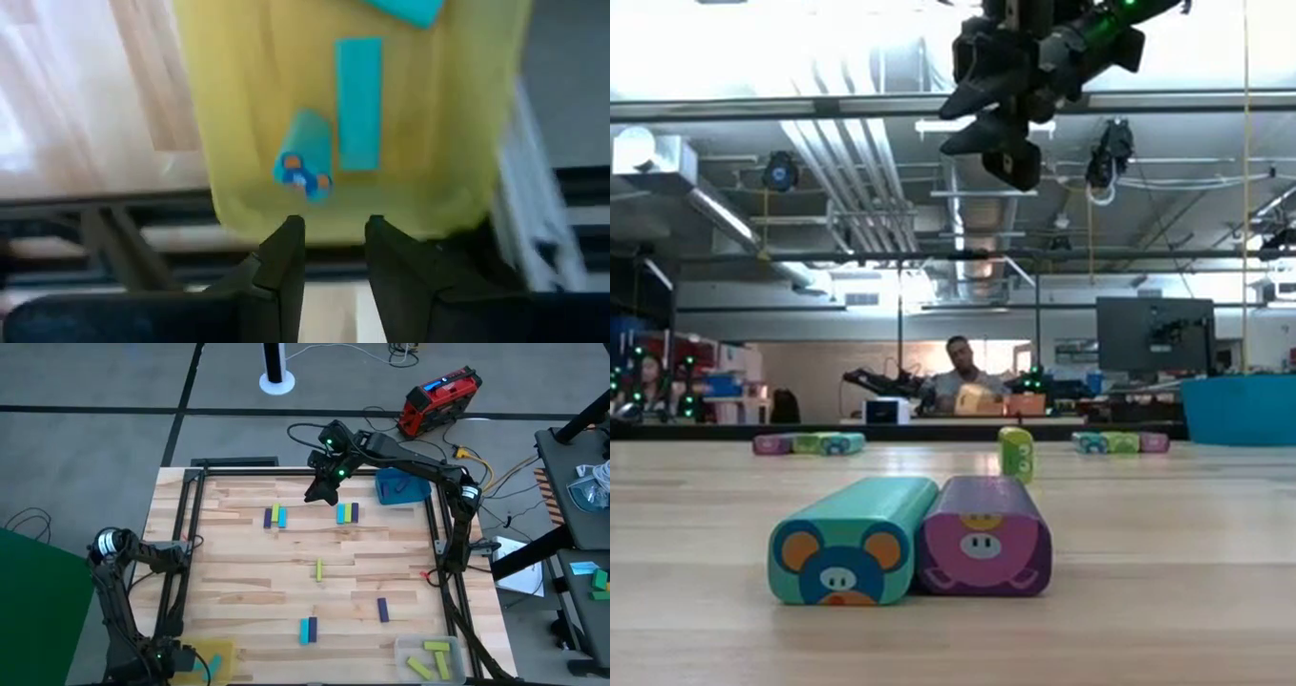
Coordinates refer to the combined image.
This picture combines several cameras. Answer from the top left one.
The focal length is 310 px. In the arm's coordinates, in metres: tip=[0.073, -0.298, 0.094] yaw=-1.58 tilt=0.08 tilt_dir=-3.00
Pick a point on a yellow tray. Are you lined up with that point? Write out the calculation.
Yellow tray: at (238, 113)
Spot straight below the gripper: (329, 189)
Offset right in the image ~ -0.050 m
Offset up in the image ~ 0.021 m
Image right, in the arm's axes = (cos(yaw), sin(yaw)) = (cos(-1.58), sin(-1.58)) = (-0.009, -1.000)
Image up, in the arm's axes = (-sin(yaw), cos(yaw)) = (1.000, -0.009)
Move = offset right * image right + offset up * image up = -0.050 * (-0.009, -1.000) + 0.021 * (1.000, -0.009) = (0.021, 0.050) m
Goal = tip + move = (0.073, -0.298) + (0.021, 0.050) = (0.094, -0.248) m
Distance to move = sqrt(0.021**2 + 0.050**2) = 0.054 m
Lined up (within 0.02 m)? 0.054 >= 0.02, so no
